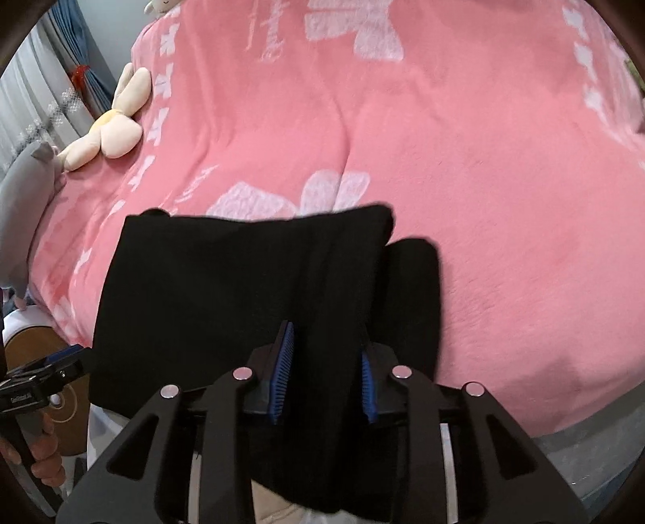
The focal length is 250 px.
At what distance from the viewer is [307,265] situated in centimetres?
14.0

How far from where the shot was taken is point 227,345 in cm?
13.4

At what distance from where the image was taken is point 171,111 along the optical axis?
0.47 m

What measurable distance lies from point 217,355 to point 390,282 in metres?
0.11

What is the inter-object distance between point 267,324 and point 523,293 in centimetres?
16.3

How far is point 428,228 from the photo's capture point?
0.590ft

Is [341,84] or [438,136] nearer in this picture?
[438,136]

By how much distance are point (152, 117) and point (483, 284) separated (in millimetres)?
824

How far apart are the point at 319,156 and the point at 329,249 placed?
0.715ft

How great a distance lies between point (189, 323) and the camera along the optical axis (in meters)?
0.14

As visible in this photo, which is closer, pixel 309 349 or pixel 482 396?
pixel 482 396

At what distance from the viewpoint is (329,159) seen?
0.31 metres

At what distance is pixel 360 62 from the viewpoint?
34.9 centimetres

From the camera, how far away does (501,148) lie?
0.19 metres

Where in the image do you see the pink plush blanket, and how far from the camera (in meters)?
[504, 194], 0.164 meters

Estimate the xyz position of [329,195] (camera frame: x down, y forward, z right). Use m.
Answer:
(-0.072, 0.261, 0.007)

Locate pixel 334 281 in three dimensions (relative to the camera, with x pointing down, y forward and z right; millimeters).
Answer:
(9, 127, 6)
